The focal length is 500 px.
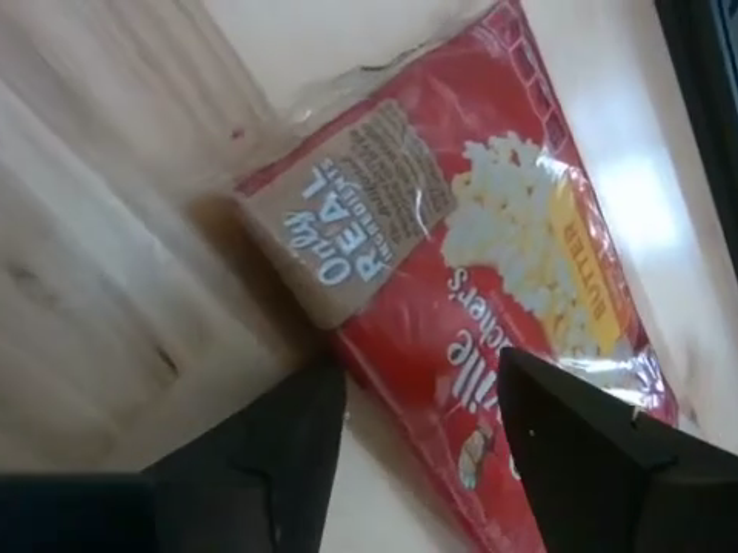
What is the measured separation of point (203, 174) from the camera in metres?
0.086

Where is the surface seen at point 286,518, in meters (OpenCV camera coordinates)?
(-0.011, 0.031, 0.064)

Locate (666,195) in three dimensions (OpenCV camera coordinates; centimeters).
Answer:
(11.5, -3.1, 18.9)

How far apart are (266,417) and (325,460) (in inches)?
0.76

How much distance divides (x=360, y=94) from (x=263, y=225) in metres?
0.037

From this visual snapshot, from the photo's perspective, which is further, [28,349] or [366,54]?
[366,54]

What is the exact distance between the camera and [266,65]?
0.304 feet

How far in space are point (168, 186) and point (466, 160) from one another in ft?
0.190

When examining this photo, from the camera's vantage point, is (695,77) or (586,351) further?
(695,77)

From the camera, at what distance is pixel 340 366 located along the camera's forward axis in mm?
96

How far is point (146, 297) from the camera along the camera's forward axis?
3.19 inches

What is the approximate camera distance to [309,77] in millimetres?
98

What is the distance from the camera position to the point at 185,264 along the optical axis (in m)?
0.085

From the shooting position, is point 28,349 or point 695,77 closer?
point 28,349

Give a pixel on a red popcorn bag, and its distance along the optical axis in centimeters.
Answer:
(501, 263), 10.9 centimeters

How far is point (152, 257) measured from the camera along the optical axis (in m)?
0.082

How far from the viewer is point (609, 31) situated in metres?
0.162

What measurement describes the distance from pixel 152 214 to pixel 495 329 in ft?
0.234
